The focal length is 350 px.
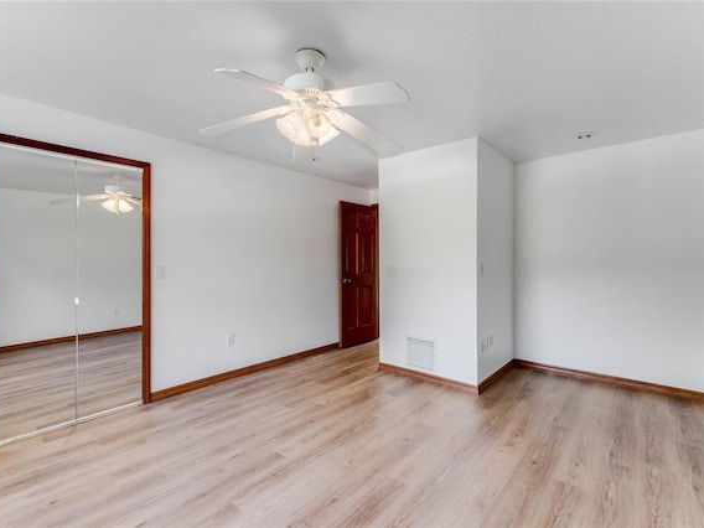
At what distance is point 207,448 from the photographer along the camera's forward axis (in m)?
2.38

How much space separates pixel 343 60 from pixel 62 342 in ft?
9.93

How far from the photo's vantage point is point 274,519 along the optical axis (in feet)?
5.68

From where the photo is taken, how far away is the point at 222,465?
2.18m

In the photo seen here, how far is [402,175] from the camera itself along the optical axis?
3.88m

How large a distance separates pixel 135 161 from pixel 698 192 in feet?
16.3

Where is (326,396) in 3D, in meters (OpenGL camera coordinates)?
(-0.24, -1.23, -3.29)

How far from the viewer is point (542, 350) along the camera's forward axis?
4064 millimetres

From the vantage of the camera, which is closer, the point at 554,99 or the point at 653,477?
the point at 653,477

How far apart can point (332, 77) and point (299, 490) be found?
242cm

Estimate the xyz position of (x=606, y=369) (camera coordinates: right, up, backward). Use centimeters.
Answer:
(260, -109, -368)

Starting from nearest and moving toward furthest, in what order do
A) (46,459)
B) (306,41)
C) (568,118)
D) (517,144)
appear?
(306,41) < (46,459) < (568,118) < (517,144)

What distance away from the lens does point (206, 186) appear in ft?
11.7

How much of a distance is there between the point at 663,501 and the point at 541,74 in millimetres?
2463

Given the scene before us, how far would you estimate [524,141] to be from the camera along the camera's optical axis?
3.44m

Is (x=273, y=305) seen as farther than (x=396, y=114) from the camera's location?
Yes

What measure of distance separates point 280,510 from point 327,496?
0.84ft

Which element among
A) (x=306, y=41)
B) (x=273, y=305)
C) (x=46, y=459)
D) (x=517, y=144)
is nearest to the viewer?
(x=306, y=41)

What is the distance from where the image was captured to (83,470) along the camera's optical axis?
6.94ft

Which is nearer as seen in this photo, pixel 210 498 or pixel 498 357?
pixel 210 498

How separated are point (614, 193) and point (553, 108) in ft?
4.98

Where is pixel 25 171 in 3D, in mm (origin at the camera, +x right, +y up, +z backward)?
(-2365, 668, -2510)

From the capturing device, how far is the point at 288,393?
11.0 feet
